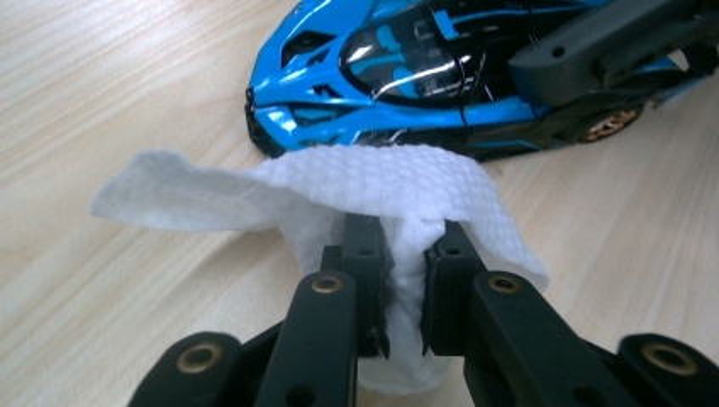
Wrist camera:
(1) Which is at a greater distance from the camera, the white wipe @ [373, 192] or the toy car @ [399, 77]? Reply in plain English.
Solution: Farther: the toy car
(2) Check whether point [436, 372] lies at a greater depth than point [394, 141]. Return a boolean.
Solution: False
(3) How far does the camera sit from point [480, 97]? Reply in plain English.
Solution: Close to 4.4 in.
